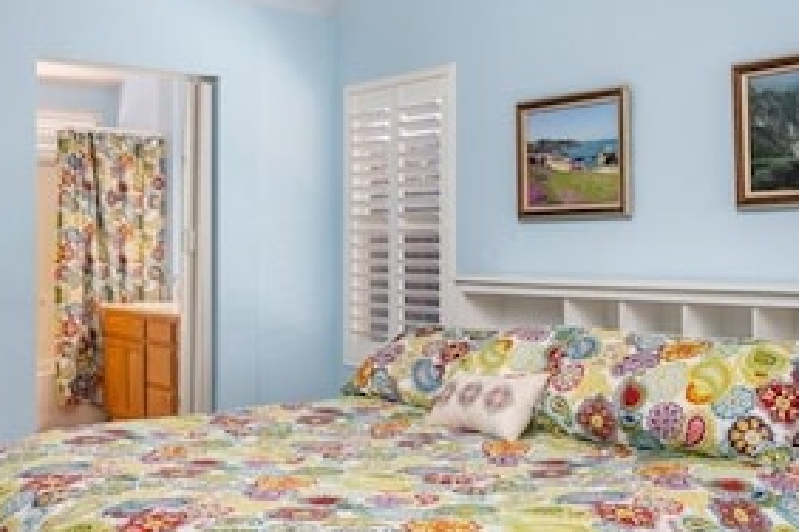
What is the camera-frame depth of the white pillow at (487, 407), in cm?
282.8
